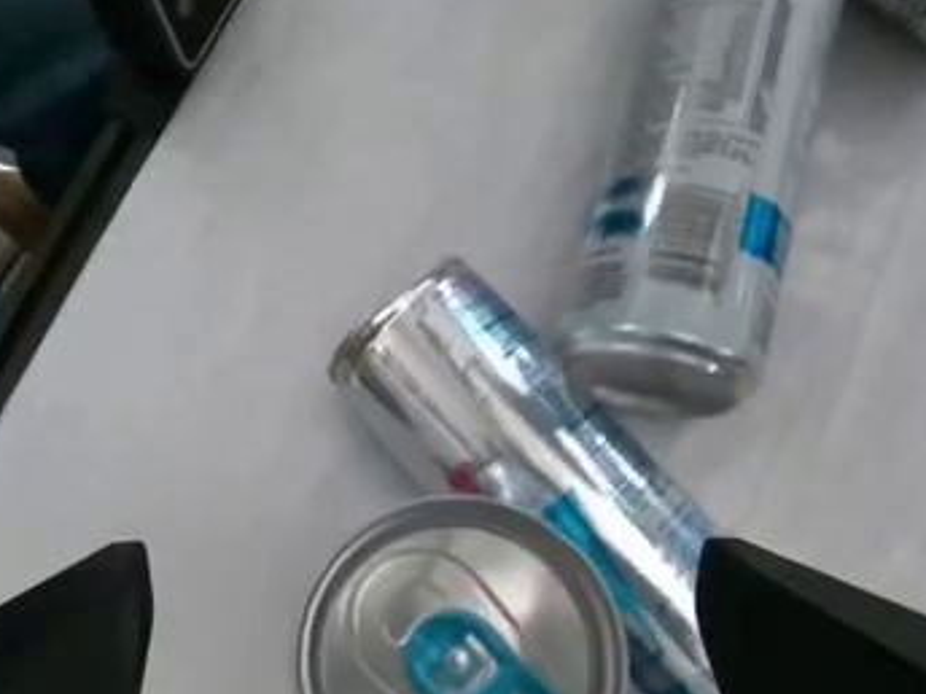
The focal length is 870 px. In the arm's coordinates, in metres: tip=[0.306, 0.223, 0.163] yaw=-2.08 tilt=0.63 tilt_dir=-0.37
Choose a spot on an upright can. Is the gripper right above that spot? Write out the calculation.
Upright can: at (461, 663)
Where the gripper would land: (421, 619)
Offset right in the image ≈ 0.007 m
Offset up in the image ≈ -0.006 m
Image right, in the arm's axes = (cos(yaw), sin(yaw)) = (cos(-2.08), sin(-2.08)) = (-0.487, -0.873)
Image up, in the arm's axes = (-sin(yaw), cos(yaw)) = (0.873, -0.487)
Move = offset right · image right + offset up · image up = 0.007 · (-0.487, -0.873) + (-0.006) · (0.873, -0.487) = (-0.009, -0.003) m
Target = tip + move = (0.306, 0.223) + (-0.009, -0.003) = (0.297, 0.220) m
Distance to move = √((-0.009)² + (-0.003)²) = 0.009 m
Lined up (within 0.02 m)? 0.009 < 0.02, so yes
